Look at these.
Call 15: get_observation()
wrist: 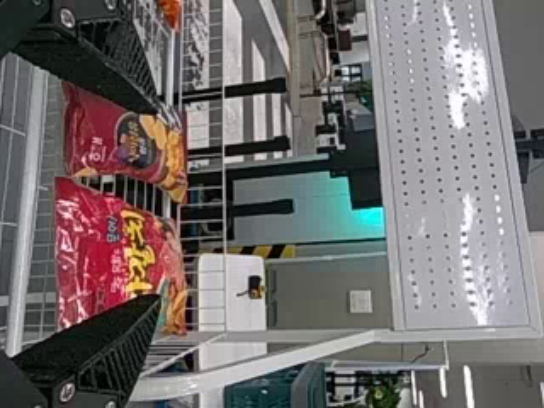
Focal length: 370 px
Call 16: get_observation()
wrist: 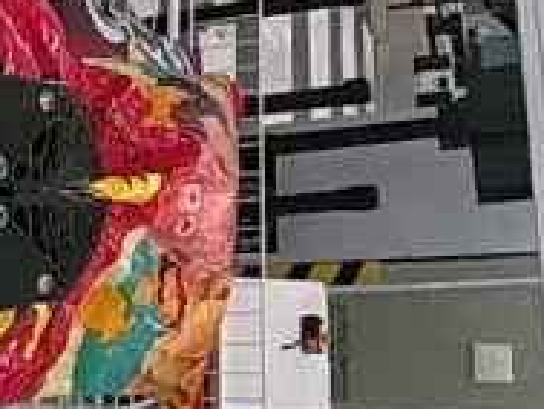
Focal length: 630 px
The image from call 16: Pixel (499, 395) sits 197.6 cm from the camera.
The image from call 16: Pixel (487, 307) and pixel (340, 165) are 69.4 cm apart.
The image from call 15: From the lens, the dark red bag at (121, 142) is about 40.7 cm away.
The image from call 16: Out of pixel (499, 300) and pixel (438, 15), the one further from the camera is pixel (438, 15).
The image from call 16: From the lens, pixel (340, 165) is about 221.7 cm away.
